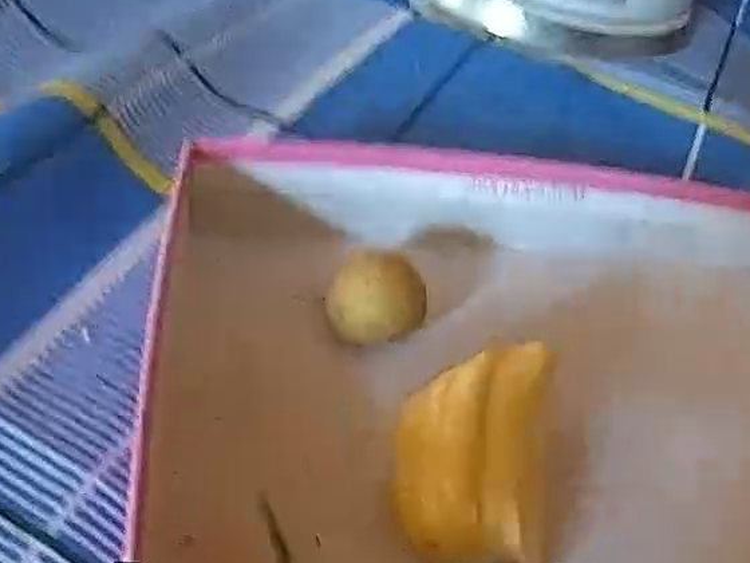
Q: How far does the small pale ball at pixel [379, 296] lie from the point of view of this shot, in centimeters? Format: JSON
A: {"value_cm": 19}
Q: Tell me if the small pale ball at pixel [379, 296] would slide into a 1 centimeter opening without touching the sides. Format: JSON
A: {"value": false}
